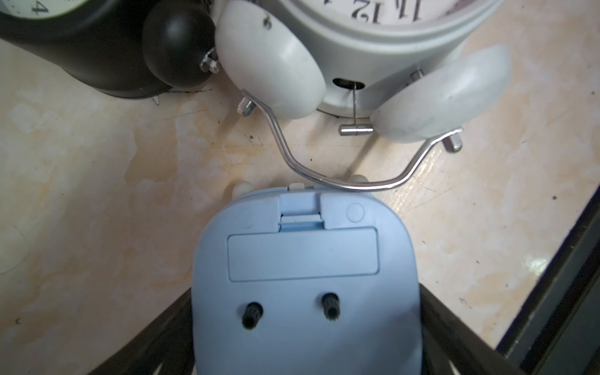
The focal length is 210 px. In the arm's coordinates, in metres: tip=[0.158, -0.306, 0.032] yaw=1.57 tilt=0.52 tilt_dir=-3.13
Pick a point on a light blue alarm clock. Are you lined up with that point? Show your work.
Light blue alarm clock: pixel (305, 276)
Going straight down, the gripper lands at: (302, 298)
Gap right in the picture: about 0.001 m
Gap up in the picture: about 0.015 m
Picture right, in the arm's axes = (cos(yaw), sin(yaw)) = (cos(1.57), sin(1.57)) = (0.001, 1.000)
Picture up, in the arm's axes = (-sin(yaw), cos(yaw)) = (-1.000, 0.001)
Move = gap right * picture right + gap up * picture up = 0.001 * (0.001, 1.000) + 0.015 * (-1.000, 0.001) = (-0.015, 0.001) m
New position = tip + move = (0.158, -0.306) + (-0.015, 0.001) = (0.143, -0.305) m
Length of the move = sqrt((-0.015)^2 + 0.001^2) = 0.015 m
Lined up (within 0.02 m)? 0.015 < 0.02, so yes
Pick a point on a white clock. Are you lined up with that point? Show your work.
White clock: pixel (373, 55)
Going straight down, the gripper lands at: (302, 298)
Gap right in the picture: about 0.028 m
Gap up in the picture: about 0.094 m
Picture right, in the arm's axes = (cos(yaw), sin(yaw)) = (cos(1.57), sin(1.57)) = (0.001, 1.000)
Picture up, in the arm's axes = (-sin(yaw), cos(yaw)) = (-1.000, 0.001)
Move = gap right * picture right + gap up * picture up = 0.028 * (0.001, 1.000) + 0.094 * (-1.000, 0.001) = (-0.094, 0.028) m
New position = tip + move = (0.158, -0.306) + (-0.094, 0.028) = (0.064, -0.278) m
Length of the move = sqrt((-0.094)^2 + 0.028^2) = 0.098 m
Lined up (within 0.02 m)? 0.098 >= 0.02, so no
